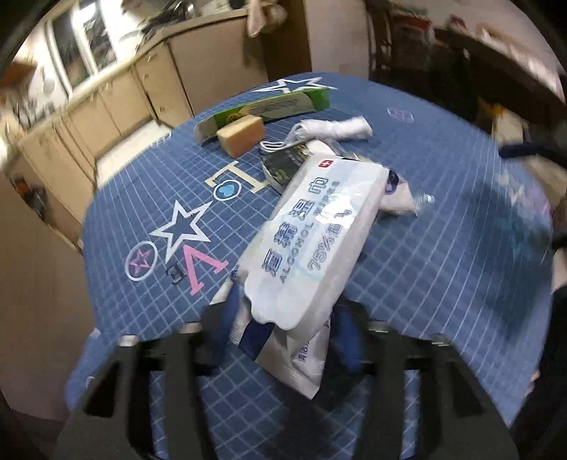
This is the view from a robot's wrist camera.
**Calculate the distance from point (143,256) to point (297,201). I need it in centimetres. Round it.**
16cm

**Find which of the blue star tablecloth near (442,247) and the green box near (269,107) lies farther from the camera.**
the green box

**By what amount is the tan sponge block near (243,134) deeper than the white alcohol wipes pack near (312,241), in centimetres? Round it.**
14cm

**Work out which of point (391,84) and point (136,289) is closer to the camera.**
point (136,289)

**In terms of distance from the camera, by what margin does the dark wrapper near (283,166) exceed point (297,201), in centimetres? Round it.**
8cm

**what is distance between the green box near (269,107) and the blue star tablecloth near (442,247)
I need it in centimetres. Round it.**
26cm

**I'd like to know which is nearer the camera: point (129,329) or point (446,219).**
point (129,329)

